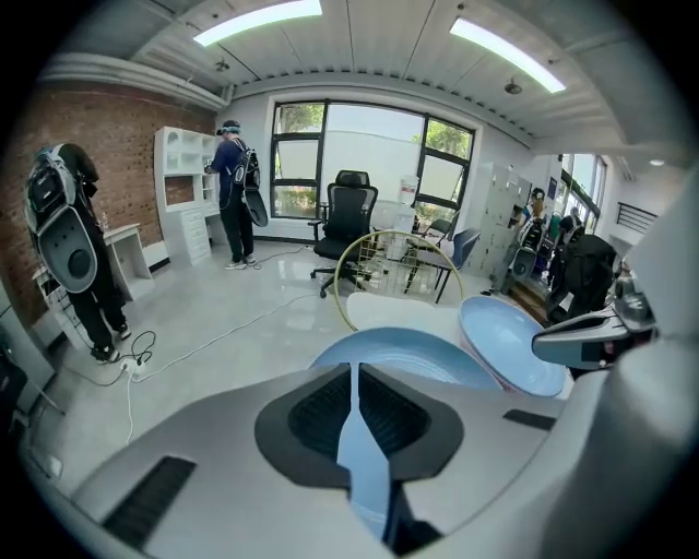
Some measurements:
Tell me how far into the scene the office chair seen at (347,213) sits, measured from the camera. Answer in metres. Format: JSON
Answer:
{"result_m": 1.59}
Tell me how far into the scene the spot at (212,270) sits, measured from the camera. Answer in metres. Format: JSON
Answer:
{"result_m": 1.69}
Tell me how far into the scene the spot at (471,209) sits, measured from the camera. Answer in metres. Format: JSON
Answer:
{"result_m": 2.24}
Tell me how far into the scene the person seen at (234,189) sits, measured from the camera. Answer in metres. Format: JSON
Answer:
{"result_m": 1.37}
Tell me how far into the scene the spot at (387,287) sits, measured from the camera. Answer in metres. Format: JSON
Answer:
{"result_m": 1.77}
Tell me how far into the scene the spot at (414,169) sits, measured from the camera. Answer in metres. Format: JSON
Answer:
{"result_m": 2.38}
